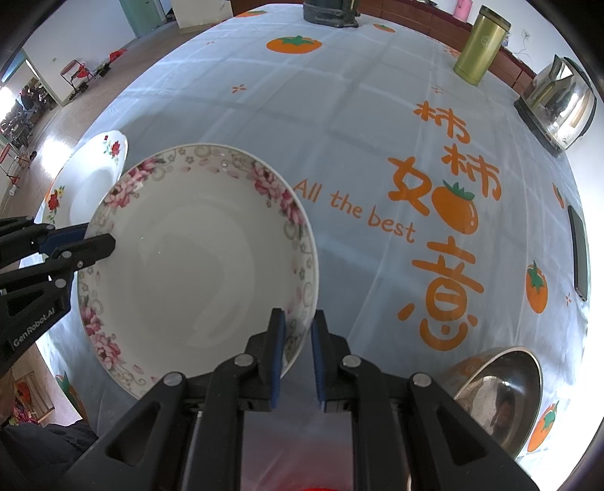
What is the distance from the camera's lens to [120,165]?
17.1cm

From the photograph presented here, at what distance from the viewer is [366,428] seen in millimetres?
45

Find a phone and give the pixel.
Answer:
(579,252)

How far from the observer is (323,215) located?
17.3cm

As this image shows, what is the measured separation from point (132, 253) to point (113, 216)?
34 millimetres

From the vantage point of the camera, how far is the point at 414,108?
20.9 cm

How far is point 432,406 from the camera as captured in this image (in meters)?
0.050

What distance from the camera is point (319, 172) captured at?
18.4cm

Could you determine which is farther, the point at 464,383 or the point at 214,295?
the point at 214,295

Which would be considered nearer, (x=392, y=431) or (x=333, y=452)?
(x=392, y=431)

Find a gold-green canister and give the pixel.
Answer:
[479,45]

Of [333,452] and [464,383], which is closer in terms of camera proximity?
[464,383]

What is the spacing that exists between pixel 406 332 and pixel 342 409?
107 millimetres

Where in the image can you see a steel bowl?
[498,393]

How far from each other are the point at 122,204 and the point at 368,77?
313 millimetres

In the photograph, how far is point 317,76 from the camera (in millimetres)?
224

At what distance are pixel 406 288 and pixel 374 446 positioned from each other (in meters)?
0.135

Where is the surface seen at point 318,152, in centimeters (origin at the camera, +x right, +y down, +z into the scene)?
(2.1, -9.4, 19.0)

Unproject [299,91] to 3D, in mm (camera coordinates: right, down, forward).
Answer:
(5, -192, 216)

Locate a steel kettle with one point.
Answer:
[558, 102]

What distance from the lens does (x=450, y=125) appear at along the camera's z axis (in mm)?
202
